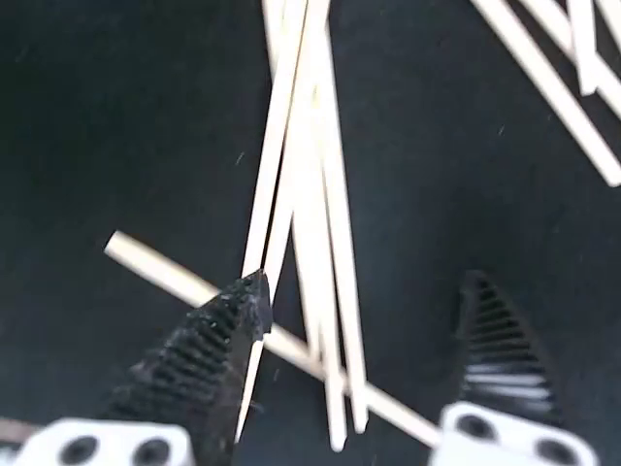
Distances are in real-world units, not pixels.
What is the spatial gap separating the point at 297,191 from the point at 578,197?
0.367 feet

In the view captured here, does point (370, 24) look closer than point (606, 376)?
Yes

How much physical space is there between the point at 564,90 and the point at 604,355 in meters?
0.124

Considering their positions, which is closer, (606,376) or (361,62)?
(361,62)

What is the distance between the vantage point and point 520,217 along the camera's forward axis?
17.4 centimetres

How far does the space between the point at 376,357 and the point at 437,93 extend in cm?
10.9

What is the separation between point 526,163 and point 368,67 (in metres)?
0.071

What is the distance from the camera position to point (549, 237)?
17.9cm

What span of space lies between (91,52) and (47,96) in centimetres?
2.0

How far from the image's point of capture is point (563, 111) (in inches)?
6.40

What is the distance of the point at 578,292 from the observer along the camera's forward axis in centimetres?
18.9

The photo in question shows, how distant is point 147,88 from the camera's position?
0.471 ft

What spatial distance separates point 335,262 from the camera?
171 mm

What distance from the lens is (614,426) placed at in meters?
0.218

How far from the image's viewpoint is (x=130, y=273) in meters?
0.162

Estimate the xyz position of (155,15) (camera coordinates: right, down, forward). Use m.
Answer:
(-0.046, -0.066, 0.137)

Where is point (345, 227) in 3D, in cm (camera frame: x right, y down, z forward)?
(1.6, 0.0, 16.7)

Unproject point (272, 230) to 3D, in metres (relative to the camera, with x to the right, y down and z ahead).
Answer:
(-0.012, 0.001, 0.163)

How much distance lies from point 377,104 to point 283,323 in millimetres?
91

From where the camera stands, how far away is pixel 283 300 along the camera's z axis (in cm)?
17.4

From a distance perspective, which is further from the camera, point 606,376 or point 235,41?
point 606,376
